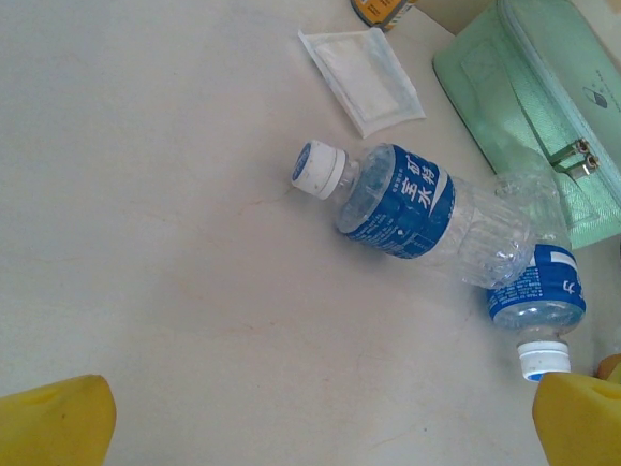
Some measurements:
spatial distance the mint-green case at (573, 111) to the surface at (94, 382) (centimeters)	39.9
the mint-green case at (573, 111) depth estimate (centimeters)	35.2
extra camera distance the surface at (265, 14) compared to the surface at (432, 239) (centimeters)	7.8
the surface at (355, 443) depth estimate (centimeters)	22.2
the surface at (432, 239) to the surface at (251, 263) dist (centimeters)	10.6
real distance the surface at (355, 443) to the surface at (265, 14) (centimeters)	30.5
